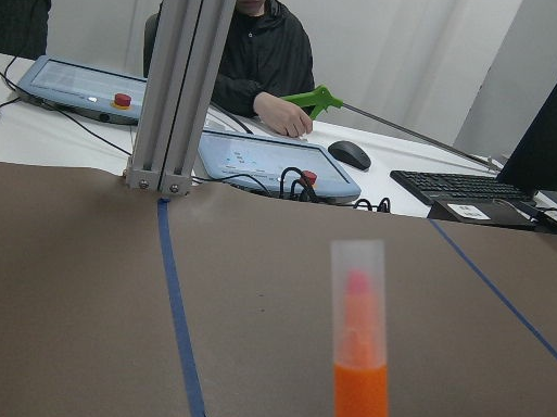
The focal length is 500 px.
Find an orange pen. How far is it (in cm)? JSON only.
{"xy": [361, 370], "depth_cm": 14.1}
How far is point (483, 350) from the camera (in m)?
0.512
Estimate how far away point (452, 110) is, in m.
2.387
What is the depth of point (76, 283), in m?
0.398
